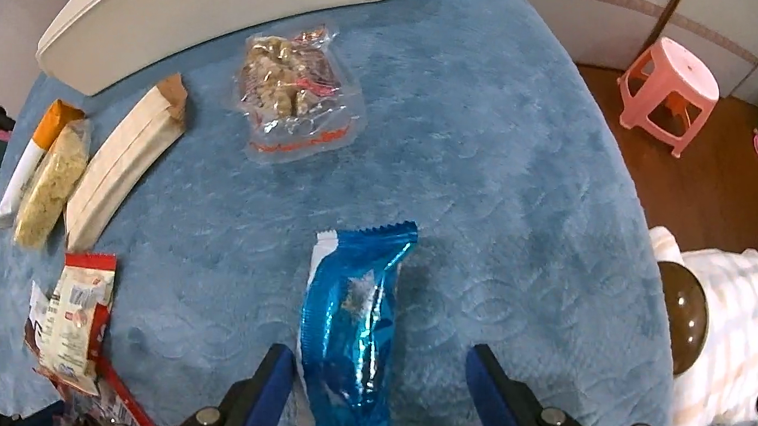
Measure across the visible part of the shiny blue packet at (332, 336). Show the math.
True size ≈ 2.9 cm
Edge pixels: (299, 333), (392, 344)
Size in the image = √((392 − 299)² + (344 − 333)²) = 94 px
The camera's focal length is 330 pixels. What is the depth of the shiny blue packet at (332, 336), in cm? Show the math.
Depth = focal length × true size ÷ size in the image = 330 × 2.9 ÷ 94 = 10.2 cm
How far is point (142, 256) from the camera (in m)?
0.14
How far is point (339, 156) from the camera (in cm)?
13.9
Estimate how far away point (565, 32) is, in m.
0.73
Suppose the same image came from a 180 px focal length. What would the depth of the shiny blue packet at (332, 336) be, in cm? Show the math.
Depth = focal length × true size ÷ size in the image = 180 × 2.9 ÷ 94 = 5.6 cm
